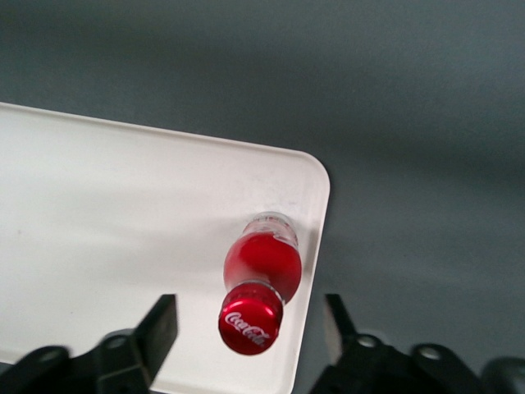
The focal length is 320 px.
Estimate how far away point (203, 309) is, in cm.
32.7
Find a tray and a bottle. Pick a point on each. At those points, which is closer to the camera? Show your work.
Tray: pixel (120, 215), depth: about 32.3 cm
Bottle: pixel (263, 267), depth: about 18.6 cm
Comparison: 18.6 < 32.3
Answer: bottle
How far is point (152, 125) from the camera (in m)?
0.313
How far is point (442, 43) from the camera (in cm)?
29.7
